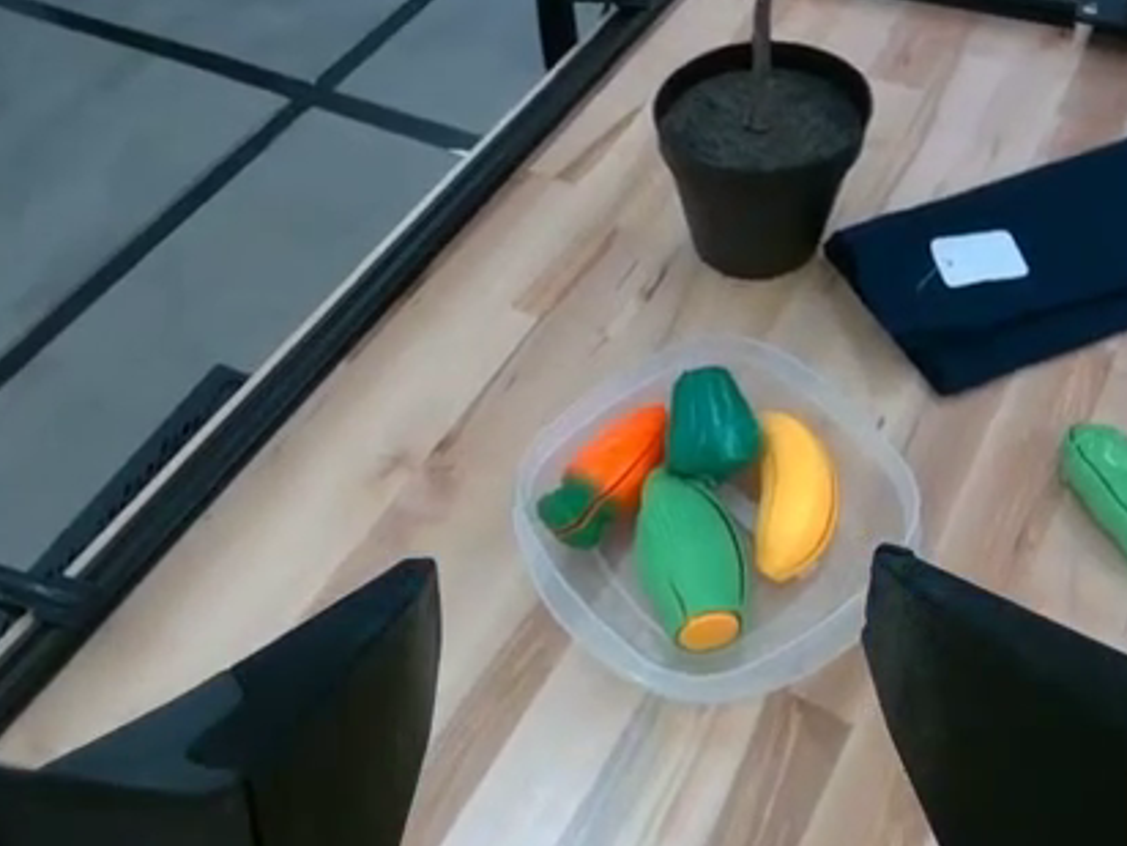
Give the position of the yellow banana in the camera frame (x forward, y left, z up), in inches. [16.6, -4.5, -1.2]
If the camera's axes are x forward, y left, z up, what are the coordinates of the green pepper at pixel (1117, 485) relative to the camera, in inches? [16.4, -10.3, -0.9]
